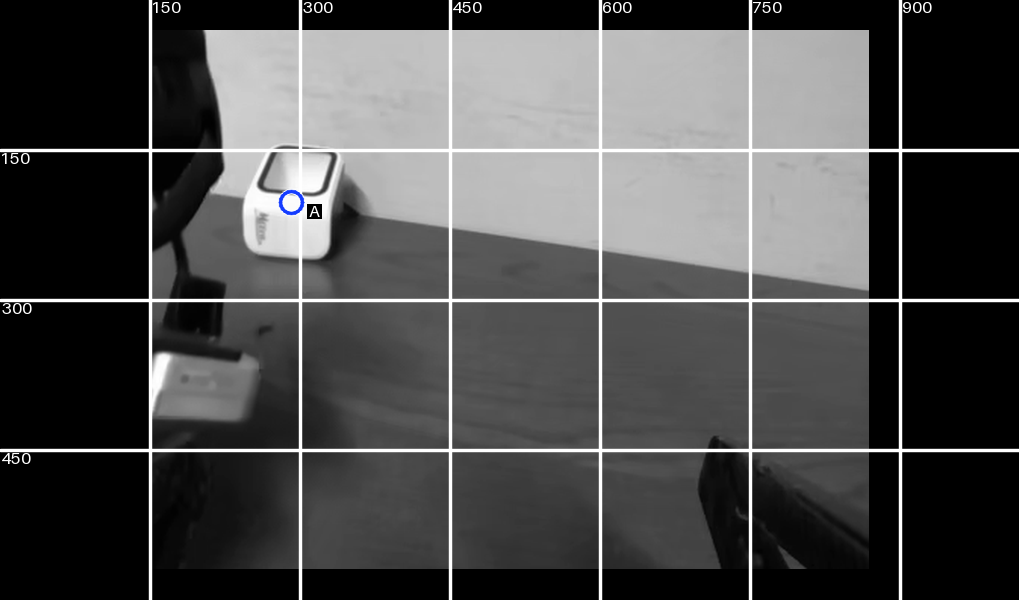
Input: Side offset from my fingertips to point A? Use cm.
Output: left 15.7
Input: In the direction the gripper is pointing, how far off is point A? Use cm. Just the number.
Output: 40.6
